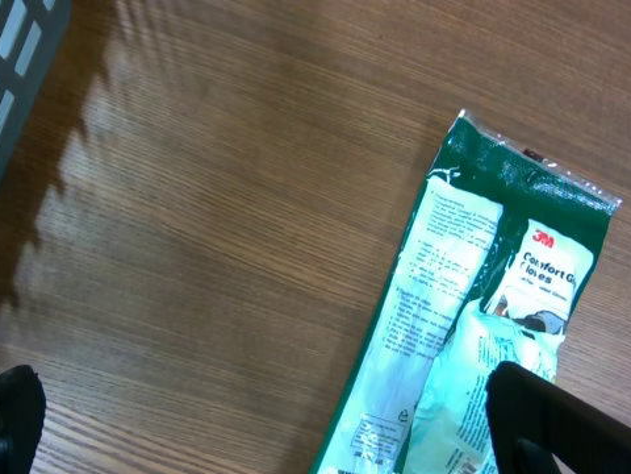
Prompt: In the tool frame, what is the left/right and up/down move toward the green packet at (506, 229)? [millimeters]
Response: right by 158 millimeters; down by 45 millimeters

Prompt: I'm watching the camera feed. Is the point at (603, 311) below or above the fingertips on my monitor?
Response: above

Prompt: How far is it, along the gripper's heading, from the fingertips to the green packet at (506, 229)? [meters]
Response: 0.182 meters

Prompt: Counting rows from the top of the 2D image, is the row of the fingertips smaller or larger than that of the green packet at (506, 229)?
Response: larger

